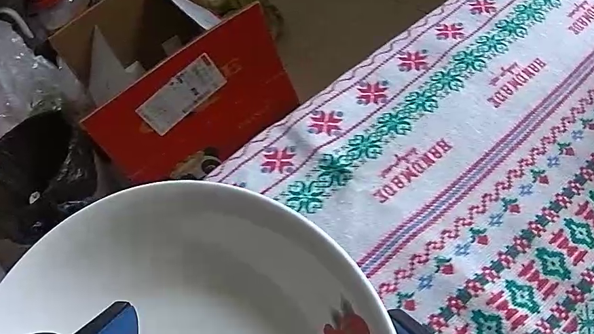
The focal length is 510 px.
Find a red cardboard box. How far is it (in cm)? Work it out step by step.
Pixel: (201, 100)
Edges: (88, 132), (262, 13)
Apparent span = √((262 - 88)² + (132 - 13)²) = 211 px
True span ≈ 29.8 cm
Depth = focal length · true span / apparent span = 510 · 29.8 / 211 = 72.0 cm
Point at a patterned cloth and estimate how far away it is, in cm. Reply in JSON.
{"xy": [526, 183], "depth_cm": 18.1}
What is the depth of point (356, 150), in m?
0.216
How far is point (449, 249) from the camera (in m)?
0.178
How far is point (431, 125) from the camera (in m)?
0.210
